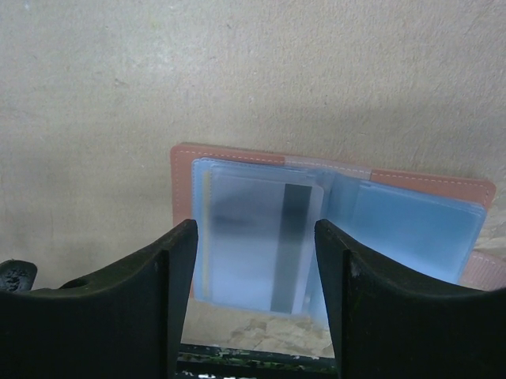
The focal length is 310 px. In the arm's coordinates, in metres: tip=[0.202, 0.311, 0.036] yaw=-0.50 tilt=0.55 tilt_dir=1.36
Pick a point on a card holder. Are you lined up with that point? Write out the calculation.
Card holder: pixel (257, 212)
Spot straight below the gripper: (259, 216)
Gap right in the image ≈ -0.001 m
Gap up in the image ≈ 0.002 m
Image right, in the arm's axes = (cos(yaw), sin(yaw)) = (cos(-0.50), sin(-0.50)) = (0.878, -0.479)
Image up, in the arm's axes = (-sin(yaw), cos(yaw)) = (0.479, 0.878)
Move = gap right · image right + gap up · image up = -0.001 · (0.878, -0.479) + 0.002 · (0.479, 0.878) = (0.000, 0.002) m
Target = tip + move = (0.202, 0.311) + (0.000, 0.002) = (0.202, 0.313) m
Length of the move = √(0.000² + 0.002²) = 0.002 m
Lined up (within 0.02 m)? 0.002 < 0.02, so yes
